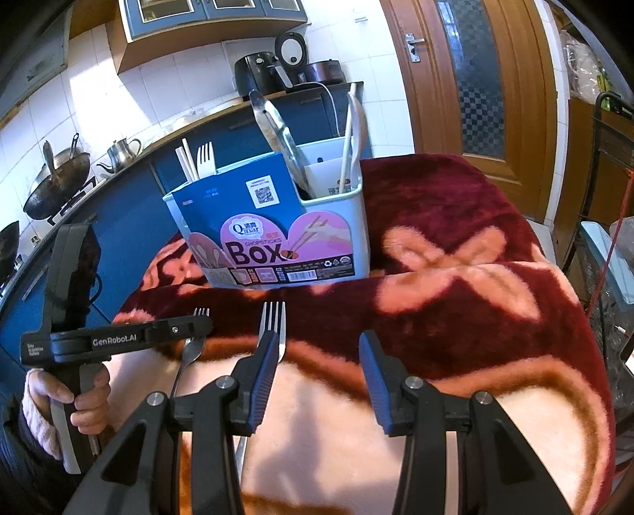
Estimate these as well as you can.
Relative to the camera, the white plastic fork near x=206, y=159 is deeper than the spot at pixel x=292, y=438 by 10.1 cm.
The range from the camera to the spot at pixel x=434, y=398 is 6.9 cm.
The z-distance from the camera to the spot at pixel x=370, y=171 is 38.8 cm.
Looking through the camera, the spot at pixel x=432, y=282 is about 18.4 cm away.
